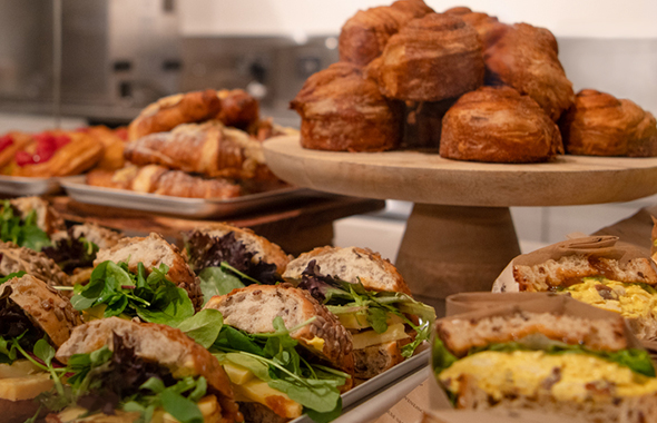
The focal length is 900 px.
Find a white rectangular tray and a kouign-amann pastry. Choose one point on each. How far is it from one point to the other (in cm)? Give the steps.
White rectangular tray: at (179, 203), depth ≈ 86.5 cm
Kouign-amann pastry: at (499, 128), depth ≈ 70.5 cm
Gap in the image plane ≈ 28.2 cm
Depth gap = 86.5 - 70.5 = 16.0 cm
Straight-line distance = √(gap in the image plane² + depth gap²) = √(28.2² + 16.0²) = 32.4 cm
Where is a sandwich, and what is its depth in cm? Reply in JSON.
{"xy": [365, 304], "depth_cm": 61.7}
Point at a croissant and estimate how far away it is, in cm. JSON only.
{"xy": [164, 183], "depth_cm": 93.5}
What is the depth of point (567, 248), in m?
0.60
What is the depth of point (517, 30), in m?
0.78
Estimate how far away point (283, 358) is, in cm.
55.7
